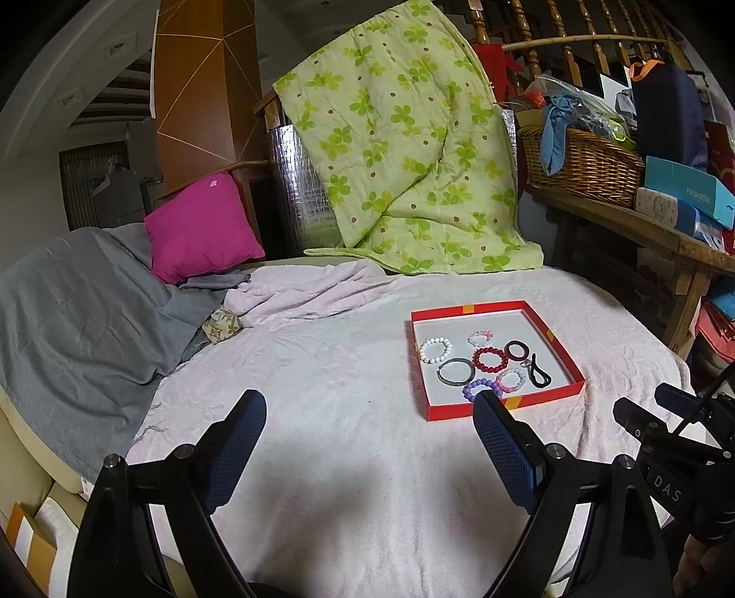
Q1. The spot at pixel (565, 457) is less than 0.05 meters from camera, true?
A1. no

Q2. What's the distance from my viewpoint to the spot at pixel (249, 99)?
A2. 0.869 meters

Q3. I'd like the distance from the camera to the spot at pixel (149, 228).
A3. 0.789 meters

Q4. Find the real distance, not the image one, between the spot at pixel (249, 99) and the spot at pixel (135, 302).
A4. 0.948 meters

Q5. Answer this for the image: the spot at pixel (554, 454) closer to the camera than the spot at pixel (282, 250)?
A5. yes

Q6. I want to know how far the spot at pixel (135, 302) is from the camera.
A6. 0.590 meters

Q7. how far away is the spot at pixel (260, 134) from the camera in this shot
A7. 0.985 meters

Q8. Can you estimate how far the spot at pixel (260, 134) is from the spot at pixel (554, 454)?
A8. 1.350 meters

